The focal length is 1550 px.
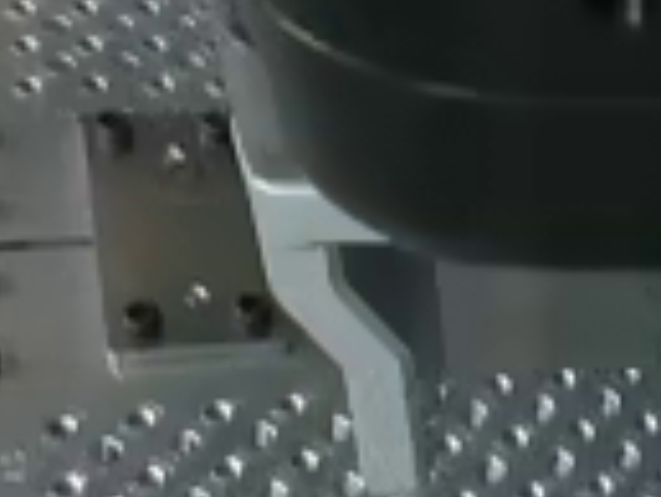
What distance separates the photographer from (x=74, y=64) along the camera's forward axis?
1.757 feet

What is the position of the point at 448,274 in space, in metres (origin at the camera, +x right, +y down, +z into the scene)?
(0.036, 0.008, 0.480)

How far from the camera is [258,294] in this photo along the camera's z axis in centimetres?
45.7

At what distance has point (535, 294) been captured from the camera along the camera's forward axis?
1.559ft

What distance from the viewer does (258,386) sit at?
1.452 feet

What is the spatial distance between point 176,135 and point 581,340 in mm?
143

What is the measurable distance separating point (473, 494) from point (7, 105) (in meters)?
0.201

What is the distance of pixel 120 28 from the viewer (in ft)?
1.812

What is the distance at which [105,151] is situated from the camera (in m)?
0.498

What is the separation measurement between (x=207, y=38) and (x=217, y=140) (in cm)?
5.8

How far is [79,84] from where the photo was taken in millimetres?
528

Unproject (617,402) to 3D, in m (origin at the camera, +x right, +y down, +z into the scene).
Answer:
(0.083, 0.045, 0.449)

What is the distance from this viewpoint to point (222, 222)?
48.2 cm

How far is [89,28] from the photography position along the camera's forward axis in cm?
54.8

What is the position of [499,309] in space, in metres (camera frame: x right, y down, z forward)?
(0.051, 0.018, 0.471)
